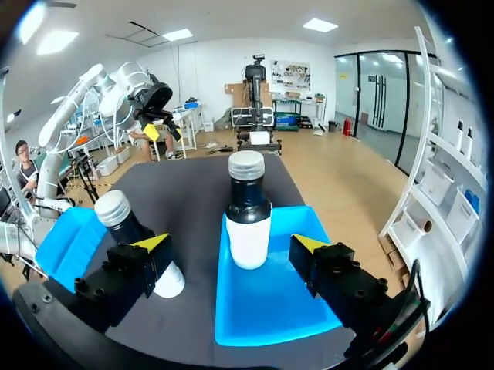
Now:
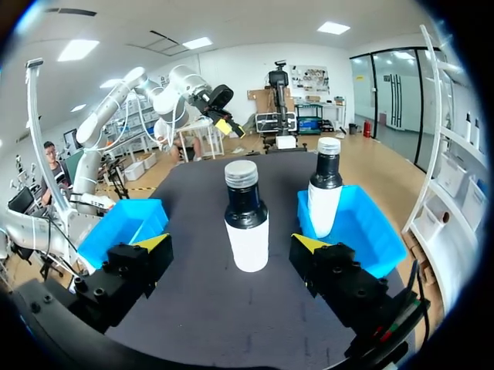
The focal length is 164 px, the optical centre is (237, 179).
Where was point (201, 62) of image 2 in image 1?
[180, 54]
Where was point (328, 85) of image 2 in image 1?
[309, 81]
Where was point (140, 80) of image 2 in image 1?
[99, 78]
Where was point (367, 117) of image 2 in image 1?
[348, 115]
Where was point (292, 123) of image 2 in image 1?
[268, 119]
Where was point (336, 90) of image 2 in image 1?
[318, 87]
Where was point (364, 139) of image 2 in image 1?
[344, 137]
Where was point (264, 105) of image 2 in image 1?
[240, 100]
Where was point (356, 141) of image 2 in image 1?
[335, 139]
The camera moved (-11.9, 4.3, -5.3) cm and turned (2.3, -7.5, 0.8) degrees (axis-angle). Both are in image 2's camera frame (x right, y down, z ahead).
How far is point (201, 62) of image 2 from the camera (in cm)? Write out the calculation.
In image 1: (180, 54)
Lens distortion: too large to triangulate
Depth ≈ 348.7 cm
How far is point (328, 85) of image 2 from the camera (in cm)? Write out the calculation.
In image 1: (309, 81)
Lens distortion: too large to triangulate
Depth ≈ 337.2 cm
